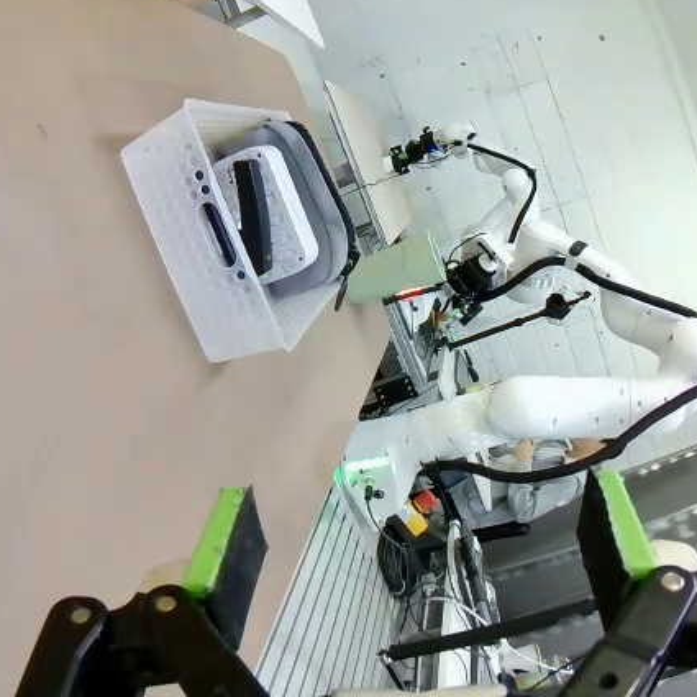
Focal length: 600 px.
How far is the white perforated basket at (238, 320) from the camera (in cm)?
48.0
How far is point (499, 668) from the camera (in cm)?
116.6
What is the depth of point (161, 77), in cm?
55.0
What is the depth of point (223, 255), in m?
0.449
